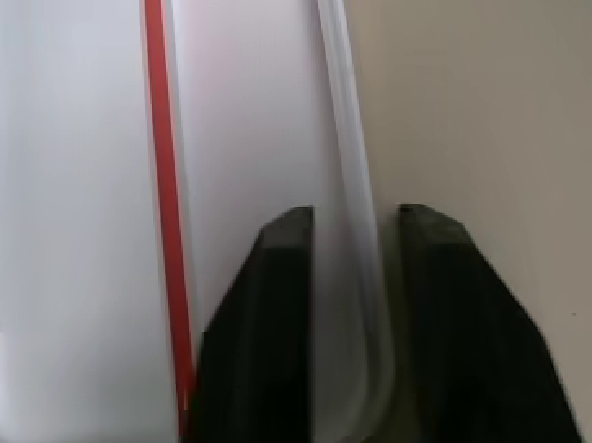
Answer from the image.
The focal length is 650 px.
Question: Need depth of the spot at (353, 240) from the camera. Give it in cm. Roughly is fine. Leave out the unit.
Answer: 12

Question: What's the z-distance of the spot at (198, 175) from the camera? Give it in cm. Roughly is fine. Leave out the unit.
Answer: 13

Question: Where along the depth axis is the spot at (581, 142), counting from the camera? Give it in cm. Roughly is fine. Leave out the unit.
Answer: 12

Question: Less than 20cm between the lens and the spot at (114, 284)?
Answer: yes

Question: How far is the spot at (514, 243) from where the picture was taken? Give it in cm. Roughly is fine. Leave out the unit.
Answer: 12

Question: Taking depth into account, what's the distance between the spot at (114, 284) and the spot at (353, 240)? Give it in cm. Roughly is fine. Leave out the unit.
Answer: 5

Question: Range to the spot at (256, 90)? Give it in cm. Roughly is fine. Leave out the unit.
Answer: 13

